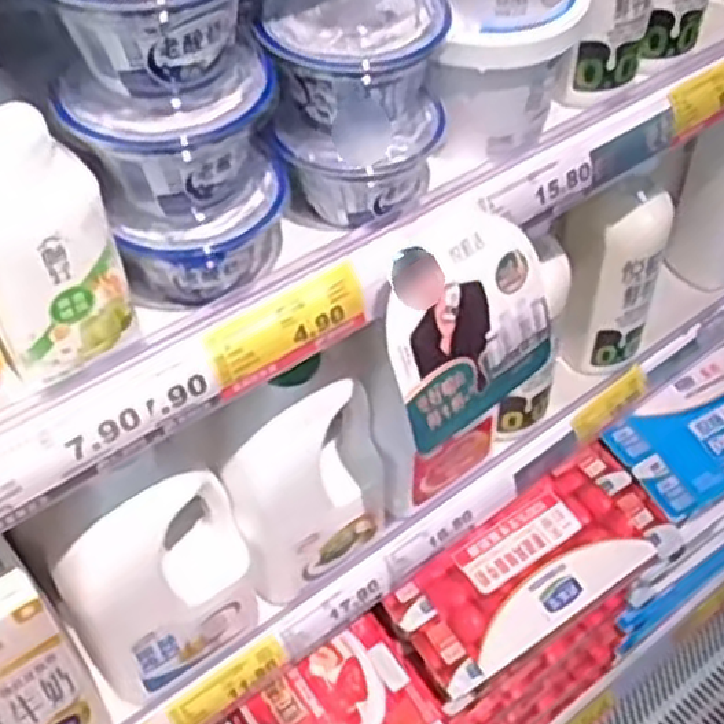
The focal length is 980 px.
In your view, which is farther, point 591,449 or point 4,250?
point 591,449

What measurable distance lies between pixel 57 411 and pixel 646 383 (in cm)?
57.9

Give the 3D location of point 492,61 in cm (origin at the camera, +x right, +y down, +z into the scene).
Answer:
(6.8, -15.7, 50.5)

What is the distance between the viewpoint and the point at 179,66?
395mm

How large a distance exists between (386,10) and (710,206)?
51.9 centimetres

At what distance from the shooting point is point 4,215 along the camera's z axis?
40.6cm

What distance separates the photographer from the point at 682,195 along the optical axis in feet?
2.90

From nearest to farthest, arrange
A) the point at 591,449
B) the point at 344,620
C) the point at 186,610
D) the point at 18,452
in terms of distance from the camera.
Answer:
the point at 18,452 → the point at 186,610 → the point at 344,620 → the point at 591,449

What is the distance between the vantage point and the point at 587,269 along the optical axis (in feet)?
2.62

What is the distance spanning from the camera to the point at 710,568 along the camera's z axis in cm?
109.7

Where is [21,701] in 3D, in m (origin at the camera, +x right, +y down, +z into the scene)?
(-0.194, 0.194, 0.589)

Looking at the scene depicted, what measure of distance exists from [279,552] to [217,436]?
0.10 m

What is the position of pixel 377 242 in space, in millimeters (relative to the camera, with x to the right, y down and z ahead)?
(9, -64, 531)

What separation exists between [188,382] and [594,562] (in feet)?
1.50

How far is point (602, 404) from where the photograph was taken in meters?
0.86

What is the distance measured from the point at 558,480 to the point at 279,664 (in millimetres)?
286

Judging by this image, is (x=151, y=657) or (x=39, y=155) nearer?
(x=39, y=155)

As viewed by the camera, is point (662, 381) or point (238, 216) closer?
point (238, 216)

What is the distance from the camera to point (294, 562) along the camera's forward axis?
70.2cm

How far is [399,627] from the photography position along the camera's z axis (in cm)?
79.3

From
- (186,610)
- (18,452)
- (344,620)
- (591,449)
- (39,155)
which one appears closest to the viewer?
(39,155)

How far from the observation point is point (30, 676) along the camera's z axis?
1.911 feet

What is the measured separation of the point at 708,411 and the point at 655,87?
0.39m
